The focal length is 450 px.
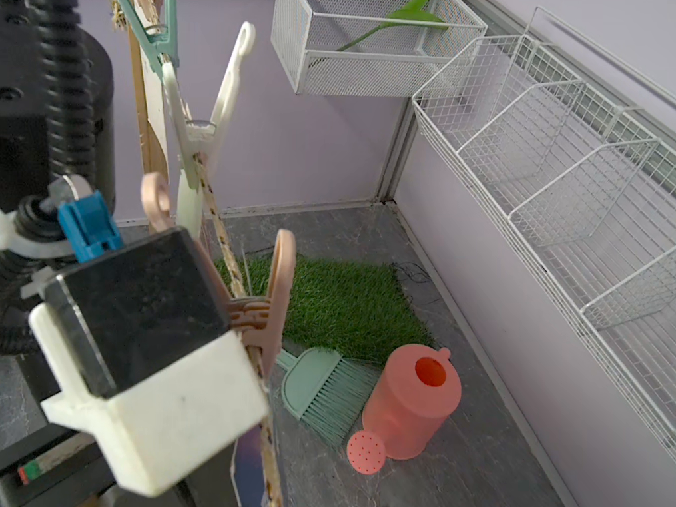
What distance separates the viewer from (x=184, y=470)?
8.5 centimetres

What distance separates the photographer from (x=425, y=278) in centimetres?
82.9

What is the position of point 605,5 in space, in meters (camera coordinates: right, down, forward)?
(0.292, -0.252, 0.533)

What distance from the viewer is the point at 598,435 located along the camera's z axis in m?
0.571

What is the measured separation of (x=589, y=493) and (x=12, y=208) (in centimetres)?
69.4

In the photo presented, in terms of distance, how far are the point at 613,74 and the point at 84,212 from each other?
23.00 inches

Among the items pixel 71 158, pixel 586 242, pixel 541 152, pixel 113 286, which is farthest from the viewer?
pixel 541 152

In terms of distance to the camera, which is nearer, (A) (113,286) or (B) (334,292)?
(A) (113,286)

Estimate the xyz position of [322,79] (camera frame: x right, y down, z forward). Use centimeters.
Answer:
(-2.3, -21.4, 61.1)

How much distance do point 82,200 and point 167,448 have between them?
0.057 metres

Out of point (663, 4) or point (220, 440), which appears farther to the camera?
point (663, 4)

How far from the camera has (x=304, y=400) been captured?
60.9 cm

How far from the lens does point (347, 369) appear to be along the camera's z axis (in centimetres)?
65.5

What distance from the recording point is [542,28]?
611mm

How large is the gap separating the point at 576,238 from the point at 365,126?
434 millimetres

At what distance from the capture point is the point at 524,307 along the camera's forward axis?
668mm

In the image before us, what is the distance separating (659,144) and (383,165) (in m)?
0.533

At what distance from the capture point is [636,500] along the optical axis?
20.88 inches

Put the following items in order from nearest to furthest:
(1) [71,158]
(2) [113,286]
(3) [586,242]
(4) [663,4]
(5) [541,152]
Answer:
(2) [113,286], (1) [71,158], (4) [663,4], (3) [586,242], (5) [541,152]

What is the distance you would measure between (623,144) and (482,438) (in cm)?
38.9

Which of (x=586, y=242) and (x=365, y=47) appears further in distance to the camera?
(x=365, y=47)

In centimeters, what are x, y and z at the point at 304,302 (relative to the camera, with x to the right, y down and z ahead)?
(-5.2, 7.1, 67.4)

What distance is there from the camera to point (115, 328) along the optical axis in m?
0.085
